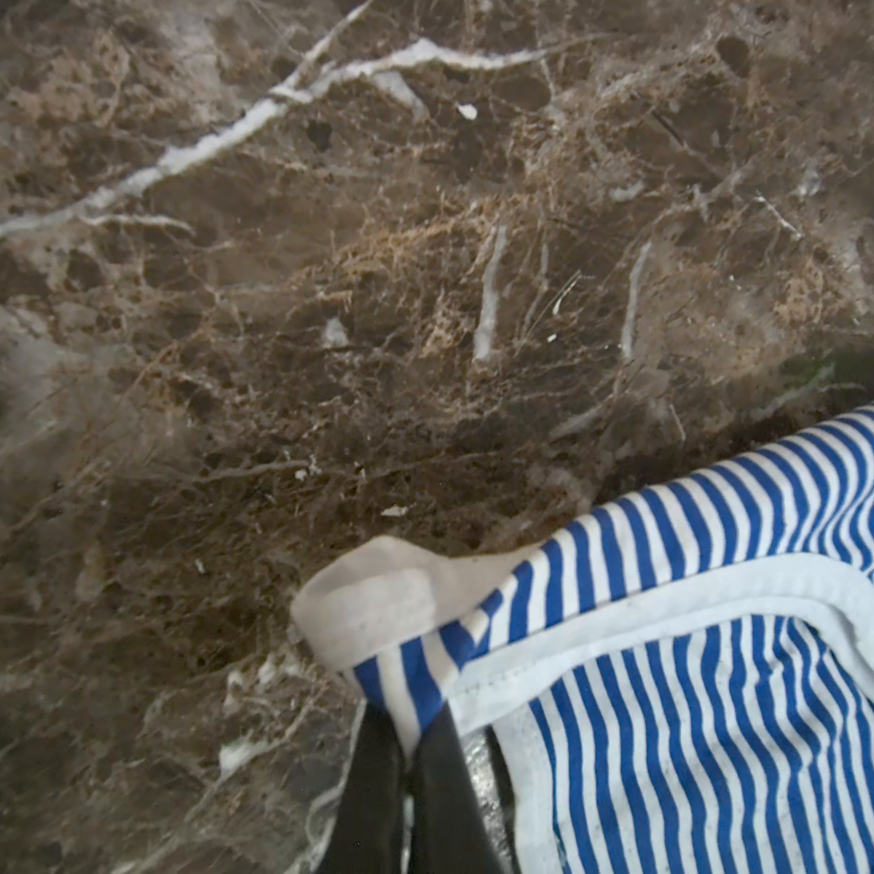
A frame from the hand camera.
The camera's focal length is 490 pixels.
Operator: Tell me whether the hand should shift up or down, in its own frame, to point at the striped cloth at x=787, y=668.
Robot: Go down.
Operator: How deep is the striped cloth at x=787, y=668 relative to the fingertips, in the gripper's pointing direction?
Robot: Approx. 47 mm.
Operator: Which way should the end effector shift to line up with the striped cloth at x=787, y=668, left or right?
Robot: Easy: right.
